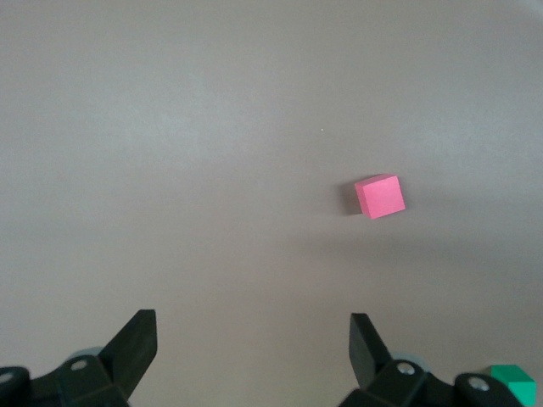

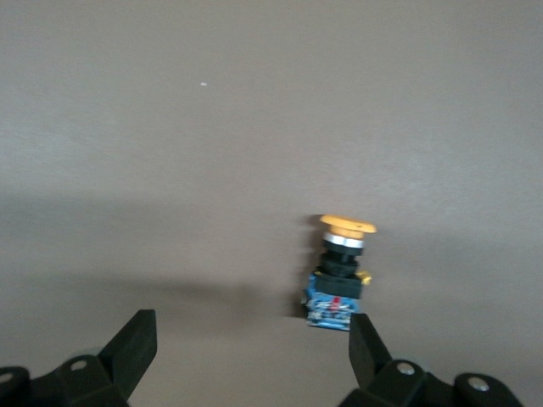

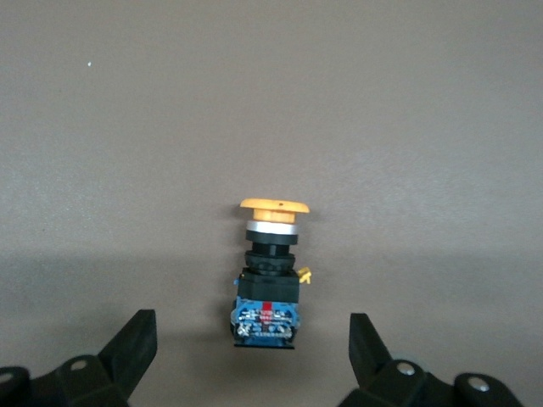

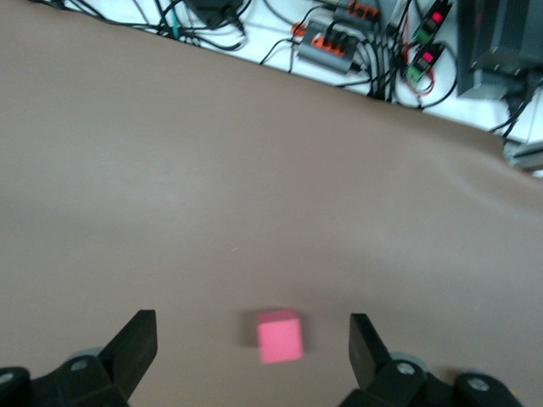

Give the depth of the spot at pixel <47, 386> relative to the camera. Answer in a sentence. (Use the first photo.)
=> It's roughly 10.2 cm from the lens.
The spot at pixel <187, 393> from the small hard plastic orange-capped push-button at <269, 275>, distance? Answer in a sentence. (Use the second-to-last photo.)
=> They're about 8.8 cm apart.
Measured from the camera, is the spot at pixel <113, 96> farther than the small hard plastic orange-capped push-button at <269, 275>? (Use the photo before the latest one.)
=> yep
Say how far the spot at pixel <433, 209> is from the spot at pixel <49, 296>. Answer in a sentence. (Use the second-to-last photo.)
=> That's roughly 23.6 cm.
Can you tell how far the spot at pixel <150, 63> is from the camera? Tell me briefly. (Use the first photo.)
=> 58.0 cm.
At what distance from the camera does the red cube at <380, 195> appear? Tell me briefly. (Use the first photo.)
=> Around 54.7 cm.
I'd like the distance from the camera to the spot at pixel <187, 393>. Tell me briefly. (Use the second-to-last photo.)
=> About 18.7 cm.
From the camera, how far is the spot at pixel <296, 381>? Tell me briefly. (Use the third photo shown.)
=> 19.2 cm from the camera.
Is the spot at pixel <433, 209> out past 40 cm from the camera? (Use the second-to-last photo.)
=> nope
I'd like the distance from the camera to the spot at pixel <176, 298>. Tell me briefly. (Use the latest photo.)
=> Estimated at 54.4 cm.
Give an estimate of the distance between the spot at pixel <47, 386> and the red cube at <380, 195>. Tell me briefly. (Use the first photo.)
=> approx 51.5 cm
